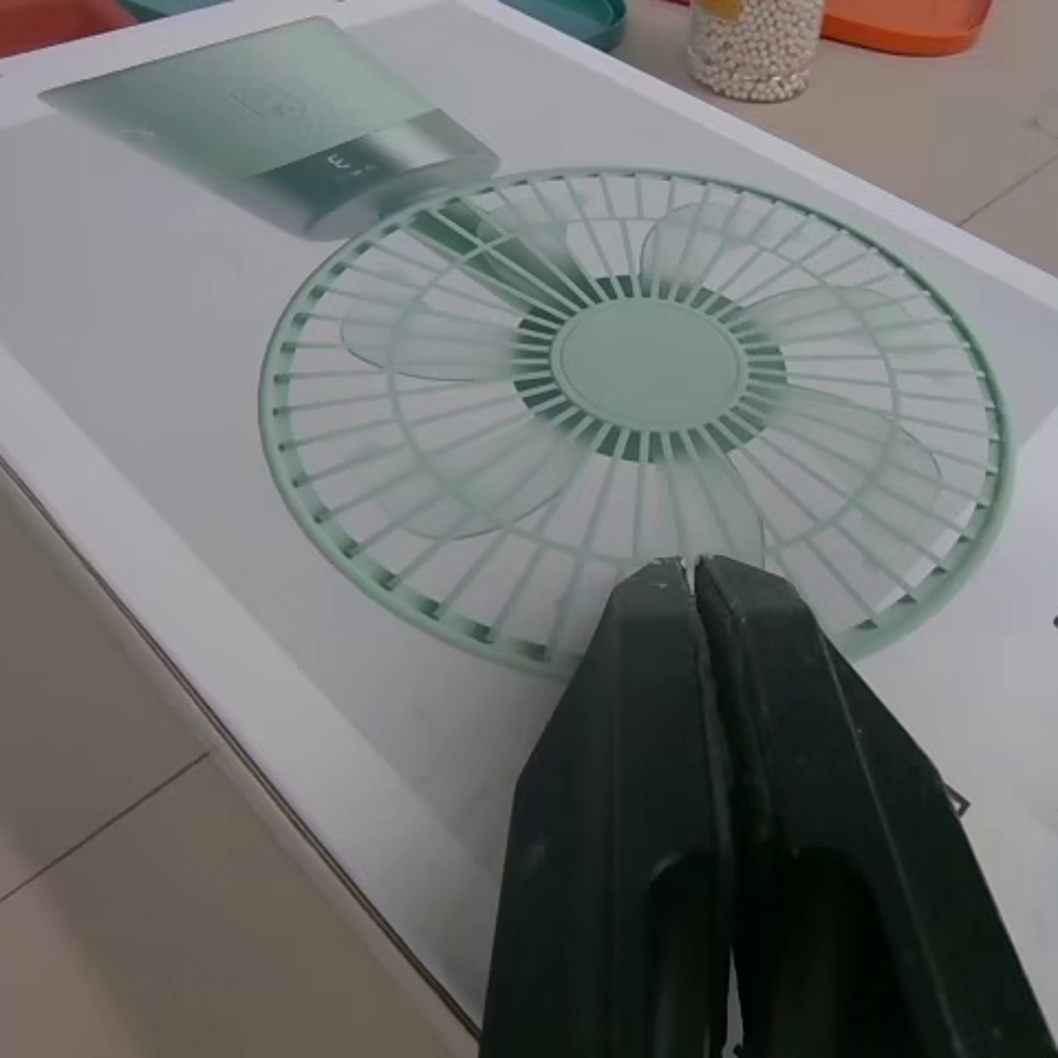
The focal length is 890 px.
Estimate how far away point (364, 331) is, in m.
0.13
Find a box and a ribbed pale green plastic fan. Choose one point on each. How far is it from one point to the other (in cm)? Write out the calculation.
Box: at (358, 452), depth ≈ 11.8 cm
Ribbed pale green plastic fan: at (558, 380), depth ≈ 13.1 cm
Difference in the image plane ≈ 2.8 cm
Depth difference = 13.1 - 11.8 = 1.3 cm
Total distance = √(difference in the image plane² + depth difference²) = √(2.8² + 1.3²) = 3.1 cm
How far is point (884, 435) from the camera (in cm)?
12.9
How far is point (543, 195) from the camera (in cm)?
16.1
